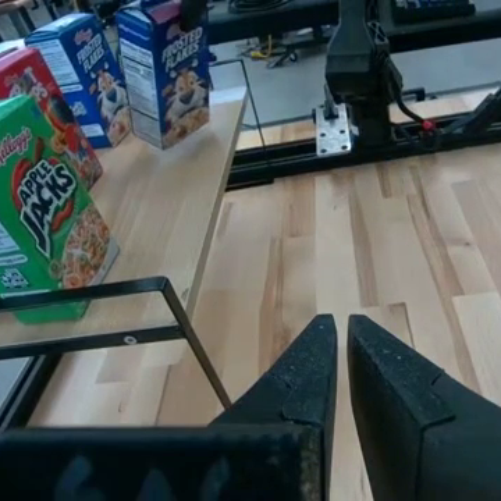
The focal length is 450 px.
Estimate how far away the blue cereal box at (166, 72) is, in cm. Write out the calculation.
Real span ≈ 7.7 cm
Opposite edges: (125, 77), (207, 69)
Span in the image = √((207 − 125)² + (77 − 69)²) = 82 px
Depth = focal length × real span ÷ span in the image = 450 × 7.7 ÷ 82 = 42.3 cm
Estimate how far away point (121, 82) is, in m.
0.511
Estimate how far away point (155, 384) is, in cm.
42.1
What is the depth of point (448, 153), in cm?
63.2
